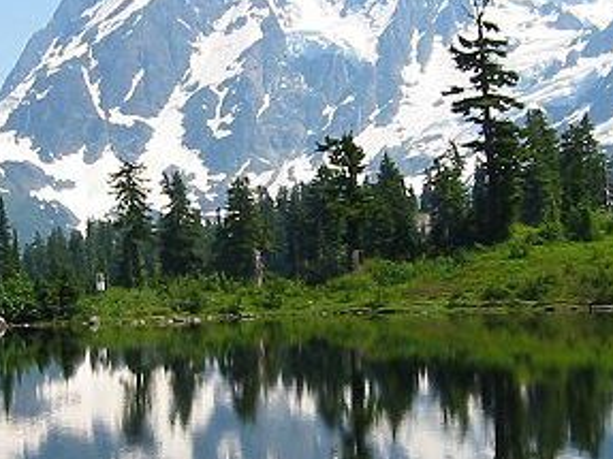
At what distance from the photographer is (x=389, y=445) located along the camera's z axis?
1476 inches

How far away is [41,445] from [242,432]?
19.9 feet

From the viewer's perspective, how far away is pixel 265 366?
6541cm

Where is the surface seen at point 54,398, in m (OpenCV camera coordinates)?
(-10.00, 6.69, 54.07)

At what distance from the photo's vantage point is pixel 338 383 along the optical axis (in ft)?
180

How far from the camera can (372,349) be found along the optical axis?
72126 millimetres

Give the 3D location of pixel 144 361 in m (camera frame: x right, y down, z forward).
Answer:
(-8.60, 7.02, 72.32)

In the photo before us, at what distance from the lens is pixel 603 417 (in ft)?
132

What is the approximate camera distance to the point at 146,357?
75.6 meters

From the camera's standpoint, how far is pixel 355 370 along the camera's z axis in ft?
197

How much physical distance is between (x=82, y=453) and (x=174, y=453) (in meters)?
2.74

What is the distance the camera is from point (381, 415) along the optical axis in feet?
144

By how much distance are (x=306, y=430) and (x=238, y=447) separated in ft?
10.8

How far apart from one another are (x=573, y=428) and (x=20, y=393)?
26.4m

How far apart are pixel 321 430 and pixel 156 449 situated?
17.3ft

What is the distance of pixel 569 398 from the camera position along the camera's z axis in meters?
44.8

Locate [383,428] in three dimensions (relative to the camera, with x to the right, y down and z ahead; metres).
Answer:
(2.31, 5.97, 40.93)
